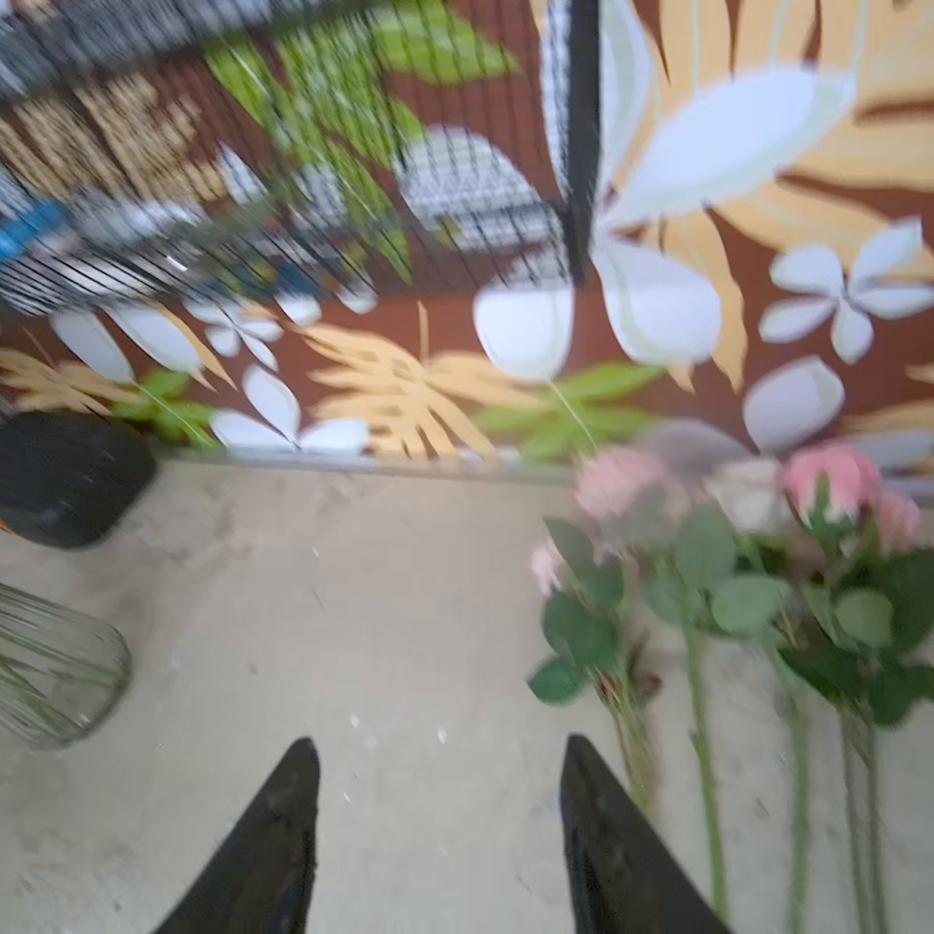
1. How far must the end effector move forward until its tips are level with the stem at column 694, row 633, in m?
0.237
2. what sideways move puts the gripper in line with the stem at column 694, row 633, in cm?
right by 19.2
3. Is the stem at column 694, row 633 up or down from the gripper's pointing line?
down
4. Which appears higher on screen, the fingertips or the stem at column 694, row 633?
the stem at column 694, row 633
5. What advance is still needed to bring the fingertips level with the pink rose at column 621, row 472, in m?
0.270
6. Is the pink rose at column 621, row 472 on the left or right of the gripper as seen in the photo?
right
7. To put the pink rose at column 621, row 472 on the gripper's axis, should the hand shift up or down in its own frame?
down
